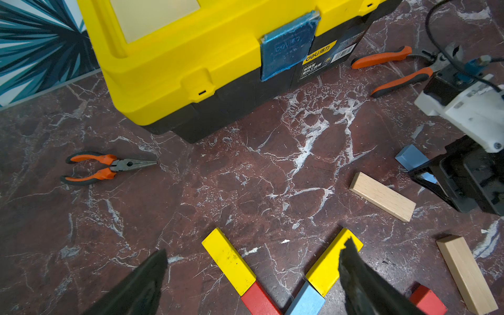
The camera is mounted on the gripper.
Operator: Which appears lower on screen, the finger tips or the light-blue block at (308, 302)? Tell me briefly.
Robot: The light-blue block at (308, 302) is lower in the photo.
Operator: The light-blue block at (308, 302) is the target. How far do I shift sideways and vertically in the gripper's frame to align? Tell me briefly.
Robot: Shift 7.9 cm right and 19.0 cm down.
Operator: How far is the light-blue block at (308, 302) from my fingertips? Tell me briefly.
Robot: Approximately 21.7 cm.
